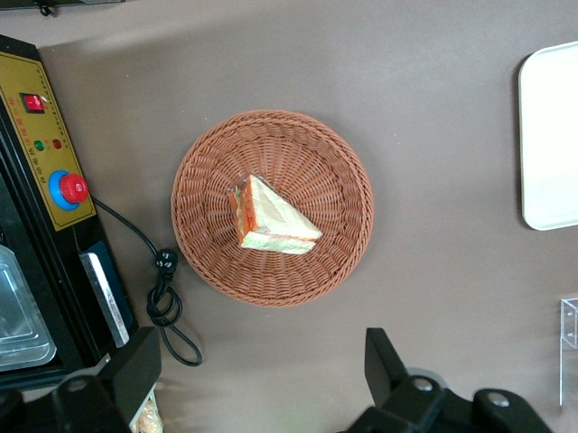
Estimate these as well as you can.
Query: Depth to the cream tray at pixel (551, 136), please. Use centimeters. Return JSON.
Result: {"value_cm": 51.2}
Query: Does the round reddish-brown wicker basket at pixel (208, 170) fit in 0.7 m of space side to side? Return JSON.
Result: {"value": true}
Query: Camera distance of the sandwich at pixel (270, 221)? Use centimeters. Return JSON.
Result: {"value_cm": 44.9}
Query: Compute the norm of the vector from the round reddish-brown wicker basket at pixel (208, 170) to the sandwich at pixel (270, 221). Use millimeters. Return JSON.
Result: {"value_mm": 150}
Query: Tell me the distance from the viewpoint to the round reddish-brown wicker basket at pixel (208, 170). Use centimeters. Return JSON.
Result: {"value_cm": 53.1}
